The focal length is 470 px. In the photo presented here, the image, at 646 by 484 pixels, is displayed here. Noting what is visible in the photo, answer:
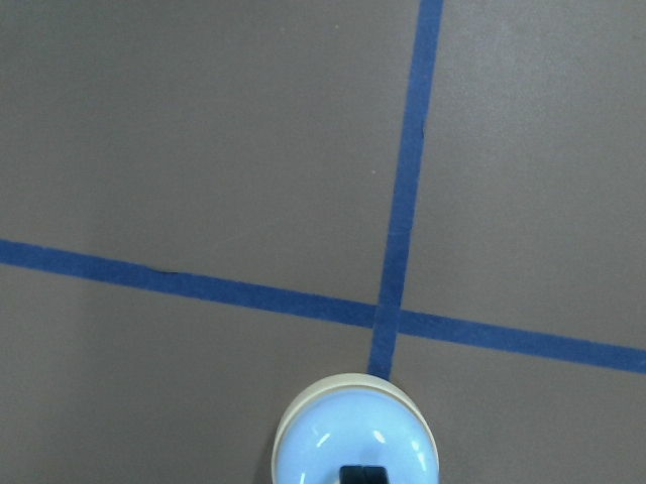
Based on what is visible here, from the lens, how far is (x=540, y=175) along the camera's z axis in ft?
0.638

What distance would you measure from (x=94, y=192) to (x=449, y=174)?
14.8 cm

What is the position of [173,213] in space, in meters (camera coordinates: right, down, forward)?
(-0.062, -0.011, 0.193)

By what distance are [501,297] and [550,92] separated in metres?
0.090

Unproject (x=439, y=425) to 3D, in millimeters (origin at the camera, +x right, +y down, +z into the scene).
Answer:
(47, 75, 189)

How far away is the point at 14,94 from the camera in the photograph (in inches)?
7.67

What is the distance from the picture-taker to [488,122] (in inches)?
7.70

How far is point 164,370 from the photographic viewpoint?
0.622ft

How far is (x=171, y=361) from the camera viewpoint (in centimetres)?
19.0

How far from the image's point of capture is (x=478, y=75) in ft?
0.645

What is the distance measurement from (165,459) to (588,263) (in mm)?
191

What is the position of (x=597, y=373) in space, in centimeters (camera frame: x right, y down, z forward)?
(11.2, 5.5, 19.0)

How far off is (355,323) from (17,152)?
15.8 centimetres

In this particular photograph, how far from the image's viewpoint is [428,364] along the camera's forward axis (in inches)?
7.49

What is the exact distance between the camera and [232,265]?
192 mm

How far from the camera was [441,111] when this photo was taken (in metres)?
0.196

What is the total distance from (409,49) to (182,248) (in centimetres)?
12.7

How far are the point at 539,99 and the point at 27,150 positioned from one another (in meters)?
0.216
